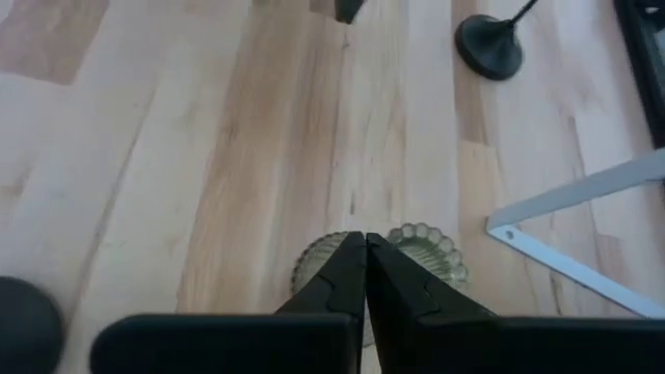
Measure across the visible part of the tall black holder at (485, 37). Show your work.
True size ≈ 5.6 cm
Edges: (458, 26), (518, 40)
Apparent size = sqrt((518 - 458)^2 + (40 - 26)^2) = 62 px
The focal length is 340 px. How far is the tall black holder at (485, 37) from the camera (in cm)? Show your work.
Depth = focal length * true size / apparent size = 340 * 5.6 / 62 = 30.7 cm
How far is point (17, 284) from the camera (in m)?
0.160
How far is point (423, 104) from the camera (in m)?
0.272
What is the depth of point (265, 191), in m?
0.212
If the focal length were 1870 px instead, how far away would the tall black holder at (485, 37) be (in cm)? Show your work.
Depth = focal length * true size / apparent size = 1870 * 5.6 / 62 = 168.9 cm
